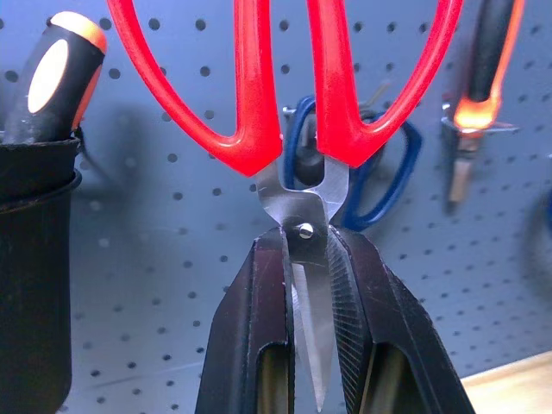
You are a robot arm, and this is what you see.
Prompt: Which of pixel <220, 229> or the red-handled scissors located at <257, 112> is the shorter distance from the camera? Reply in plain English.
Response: The red-handled scissors located at <257, 112>, it seems.

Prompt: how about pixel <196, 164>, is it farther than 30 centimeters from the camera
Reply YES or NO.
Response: NO

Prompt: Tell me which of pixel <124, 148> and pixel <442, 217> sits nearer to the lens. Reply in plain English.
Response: Pixel <124, 148> is nearer.

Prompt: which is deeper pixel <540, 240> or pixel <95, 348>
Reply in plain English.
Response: Looks like pixel <540, 240>.

